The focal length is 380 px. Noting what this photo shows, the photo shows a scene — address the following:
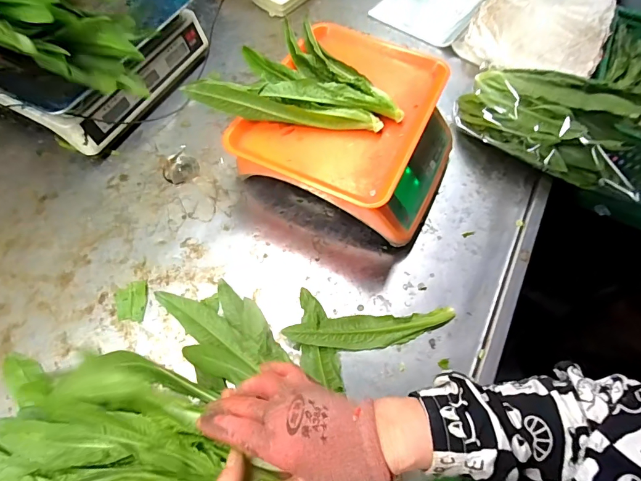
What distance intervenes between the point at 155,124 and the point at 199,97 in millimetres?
236

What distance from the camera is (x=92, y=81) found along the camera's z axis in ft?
1.76

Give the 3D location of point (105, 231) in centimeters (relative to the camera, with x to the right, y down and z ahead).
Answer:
(-32.0, -1.3, 57.1)

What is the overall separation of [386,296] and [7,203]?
59.0 cm

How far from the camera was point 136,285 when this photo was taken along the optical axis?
53.8 cm

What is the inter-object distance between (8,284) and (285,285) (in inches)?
15.19

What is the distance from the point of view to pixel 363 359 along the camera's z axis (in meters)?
0.50

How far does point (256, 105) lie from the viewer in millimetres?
497

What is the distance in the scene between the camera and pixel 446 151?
637 mm

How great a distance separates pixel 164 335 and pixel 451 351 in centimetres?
38.2

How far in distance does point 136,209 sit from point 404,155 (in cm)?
40.7

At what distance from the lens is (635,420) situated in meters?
0.27

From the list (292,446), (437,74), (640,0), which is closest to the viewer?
(292,446)

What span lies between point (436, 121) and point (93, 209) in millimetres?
552

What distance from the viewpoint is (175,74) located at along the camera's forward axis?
68.5 cm

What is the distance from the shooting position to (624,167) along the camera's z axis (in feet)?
2.53

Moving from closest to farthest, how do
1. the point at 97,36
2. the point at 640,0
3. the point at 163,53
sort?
the point at 97,36
the point at 163,53
the point at 640,0

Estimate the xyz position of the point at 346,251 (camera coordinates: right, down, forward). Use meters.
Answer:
(0.039, 0.016, 0.572)

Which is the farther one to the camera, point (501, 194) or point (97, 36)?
point (501, 194)

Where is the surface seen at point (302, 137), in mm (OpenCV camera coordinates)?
(-24, -141, 526)

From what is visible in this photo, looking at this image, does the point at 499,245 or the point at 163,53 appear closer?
the point at 499,245

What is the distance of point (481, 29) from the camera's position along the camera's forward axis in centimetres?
77.6
